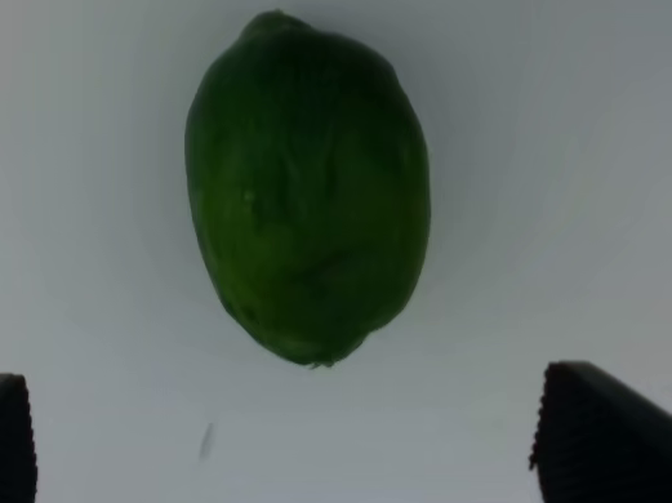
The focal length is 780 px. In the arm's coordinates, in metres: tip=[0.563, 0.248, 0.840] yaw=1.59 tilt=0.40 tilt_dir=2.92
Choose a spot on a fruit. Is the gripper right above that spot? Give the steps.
Fruit: pixel (307, 190)
Going straight down, the gripper lands at: (259, 335)
Offset right in the image ≈ 0.009 m
Offset up in the image ≈ 0.032 m
Image right, in the arm's axes = (cos(yaw), sin(yaw)) = (cos(1.59), sin(1.59)) = (-0.019, 1.000)
Image up, in the arm's axes = (-sin(yaw), cos(yaw)) = (-1.000, -0.019)
Move = offset right × image right + offset up × image up = 0.009 × (-0.019, 1.000) + 0.032 × (-1.000, -0.019) = (-0.032, 0.008) m
Goal = tip + move = (0.563, 0.248) + (-0.032, 0.008) = (0.531, 0.256) m
Length of the move = √((-0.032)² + 0.008²) = 0.033 m
Lined up (within 0.02 m)? 0.033 ≥ 0.02, so no
